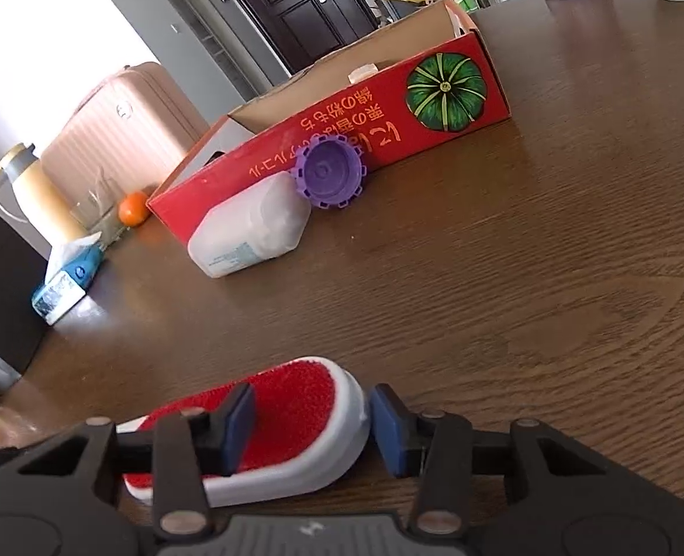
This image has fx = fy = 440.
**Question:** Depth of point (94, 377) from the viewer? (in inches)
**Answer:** 13.5 inches or so.

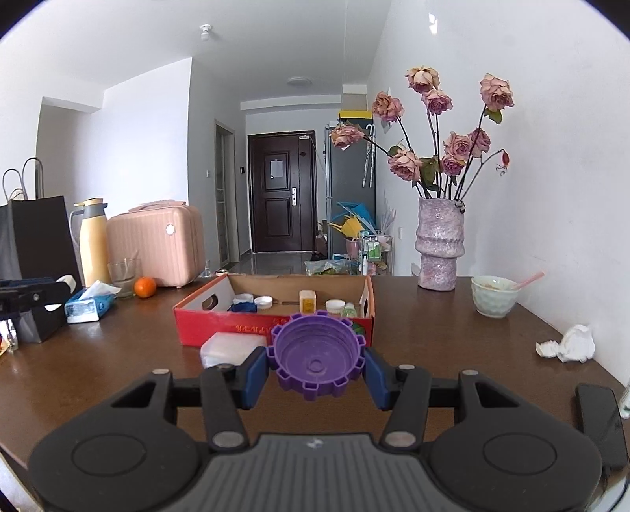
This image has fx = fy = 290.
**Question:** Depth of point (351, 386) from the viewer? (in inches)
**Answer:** 14.2 inches or so.

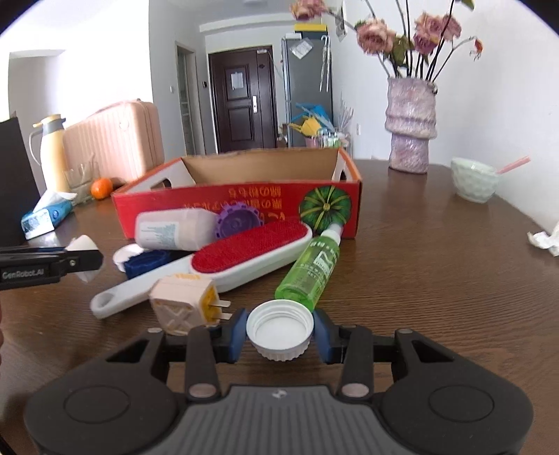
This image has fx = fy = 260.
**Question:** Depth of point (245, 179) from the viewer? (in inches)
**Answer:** 19.4 inches or so.

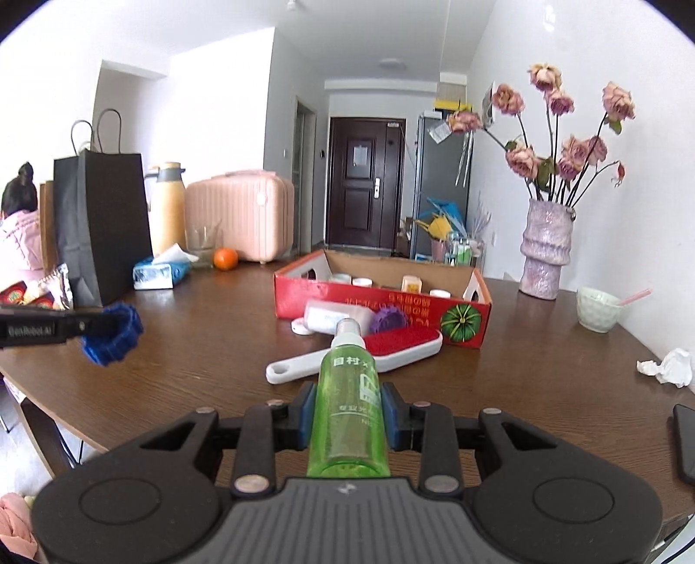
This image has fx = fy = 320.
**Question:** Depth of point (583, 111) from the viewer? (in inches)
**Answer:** 26.4 inches or so.

